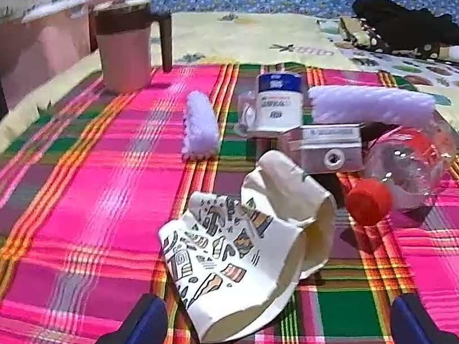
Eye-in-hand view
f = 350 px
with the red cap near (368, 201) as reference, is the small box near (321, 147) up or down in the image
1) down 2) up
2)
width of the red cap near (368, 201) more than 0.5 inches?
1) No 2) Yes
2)
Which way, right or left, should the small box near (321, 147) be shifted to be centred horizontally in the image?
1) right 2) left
2)
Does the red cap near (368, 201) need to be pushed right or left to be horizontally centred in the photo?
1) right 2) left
2)
